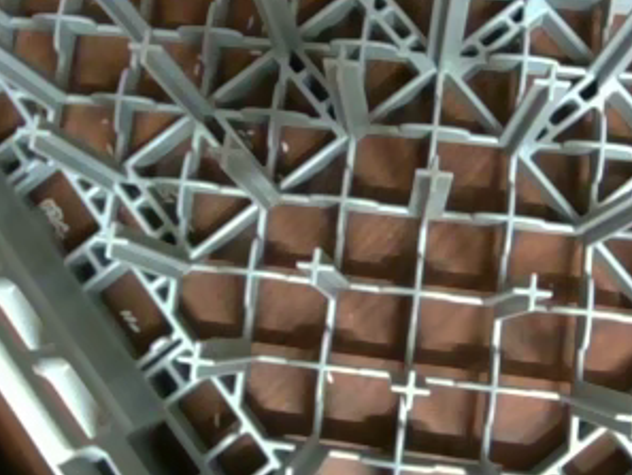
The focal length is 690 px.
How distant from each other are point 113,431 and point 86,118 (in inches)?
6.37

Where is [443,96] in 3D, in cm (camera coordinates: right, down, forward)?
(6.1, -6.6, 32.5)

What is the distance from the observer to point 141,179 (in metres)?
0.330

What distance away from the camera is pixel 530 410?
1.016 feet

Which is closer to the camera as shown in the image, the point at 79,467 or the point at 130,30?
the point at 79,467

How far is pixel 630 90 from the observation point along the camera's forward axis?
1.043 ft

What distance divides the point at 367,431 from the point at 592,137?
0.560 feet

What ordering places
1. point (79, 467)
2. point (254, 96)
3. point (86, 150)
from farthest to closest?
point (254, 96) > point (86, 150) > point (79, 467)

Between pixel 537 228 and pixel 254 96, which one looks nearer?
pixel 537 228

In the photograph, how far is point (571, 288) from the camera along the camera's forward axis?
1.029 ft

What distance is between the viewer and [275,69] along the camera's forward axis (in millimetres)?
336

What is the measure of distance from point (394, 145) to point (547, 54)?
85mm

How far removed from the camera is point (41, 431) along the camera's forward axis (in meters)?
0.235

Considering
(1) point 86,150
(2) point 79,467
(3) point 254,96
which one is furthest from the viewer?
(3) point 254,96

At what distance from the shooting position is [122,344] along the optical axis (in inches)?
12.89

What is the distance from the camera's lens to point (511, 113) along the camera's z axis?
1.060 ft

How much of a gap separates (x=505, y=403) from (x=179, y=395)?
15.0cm

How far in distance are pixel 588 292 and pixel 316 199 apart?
0.131m

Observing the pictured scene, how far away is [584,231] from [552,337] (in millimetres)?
51

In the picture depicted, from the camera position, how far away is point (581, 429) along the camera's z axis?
306 millimetres

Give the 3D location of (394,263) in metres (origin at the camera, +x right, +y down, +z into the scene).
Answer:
(0.038, 0.012, 0.326)

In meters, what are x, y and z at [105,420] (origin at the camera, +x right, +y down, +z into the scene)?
(-0.080, 0.070, 0.267)
